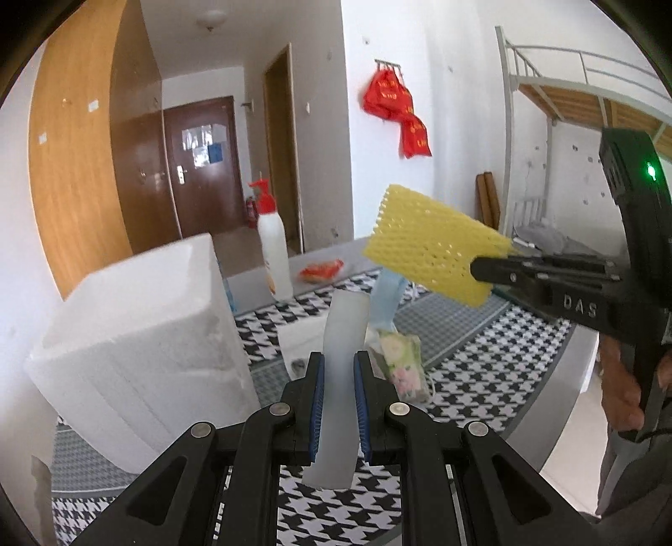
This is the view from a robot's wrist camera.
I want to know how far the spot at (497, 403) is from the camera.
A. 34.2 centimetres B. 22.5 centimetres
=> B.
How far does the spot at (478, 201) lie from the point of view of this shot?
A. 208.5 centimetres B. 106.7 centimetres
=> A.
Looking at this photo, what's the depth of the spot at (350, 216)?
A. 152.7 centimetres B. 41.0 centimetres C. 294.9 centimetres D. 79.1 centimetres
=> A.
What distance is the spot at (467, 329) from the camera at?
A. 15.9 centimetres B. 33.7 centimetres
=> B.
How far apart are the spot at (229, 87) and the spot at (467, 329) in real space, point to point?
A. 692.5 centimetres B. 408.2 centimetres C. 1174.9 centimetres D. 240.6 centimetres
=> B.
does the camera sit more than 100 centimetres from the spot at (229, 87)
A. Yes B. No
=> A.
